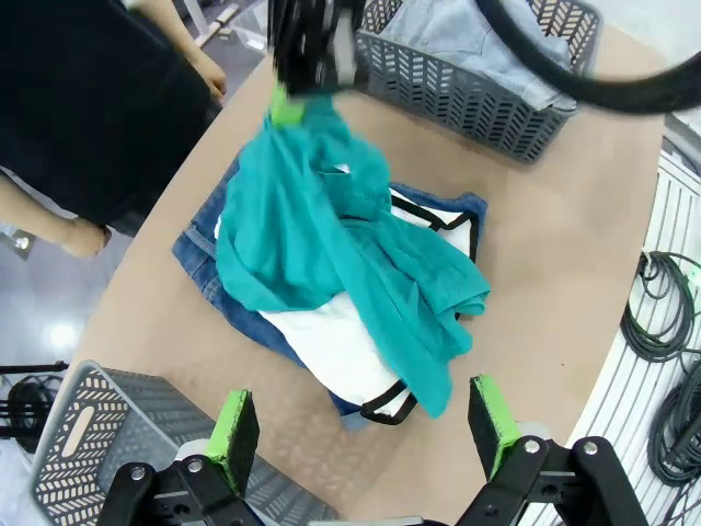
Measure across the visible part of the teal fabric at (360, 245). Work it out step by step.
True size ≈ 27.9 cm
Endpoints: (237, 174), (478, 314)
Size in the image = √((478 - 237)² + (314 - 174)²) = 279 px
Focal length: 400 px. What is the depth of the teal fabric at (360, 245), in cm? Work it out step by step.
Depth = focal length · true size / size in the image = 400 · 27.9 / 279 = 40.0 cm
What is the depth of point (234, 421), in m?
0.12
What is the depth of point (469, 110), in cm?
40.9
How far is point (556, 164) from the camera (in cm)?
44.2
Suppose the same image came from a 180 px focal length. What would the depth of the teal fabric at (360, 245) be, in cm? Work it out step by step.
Depth = focal length · true size / size in the image = 180 · 27.9 / 279 = 18.0 cm
